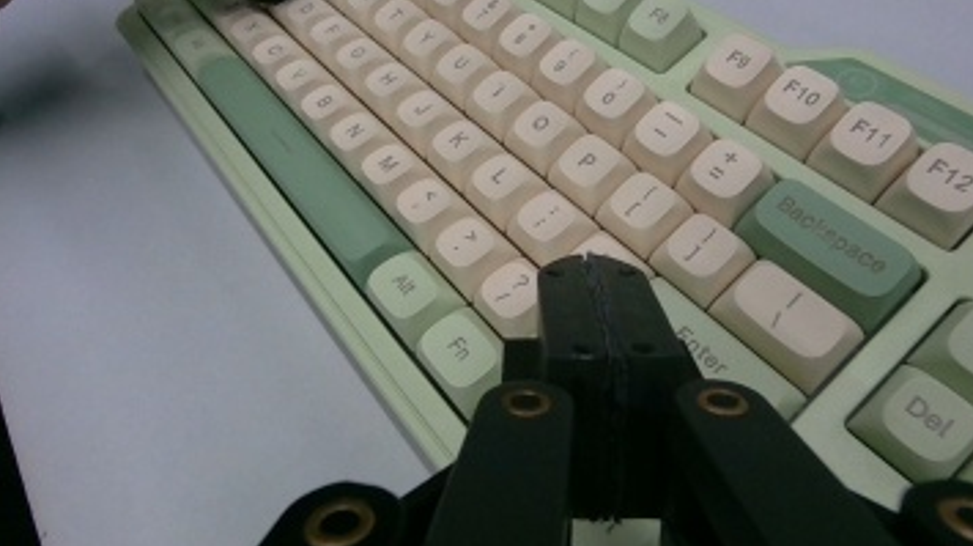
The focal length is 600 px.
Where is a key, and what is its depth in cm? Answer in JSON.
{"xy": [774, 314], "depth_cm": 12.5}
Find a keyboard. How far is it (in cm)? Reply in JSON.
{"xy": [489, 111], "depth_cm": 17.1}
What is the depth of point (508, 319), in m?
0.138
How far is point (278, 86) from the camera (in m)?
0.196
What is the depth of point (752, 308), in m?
0.127
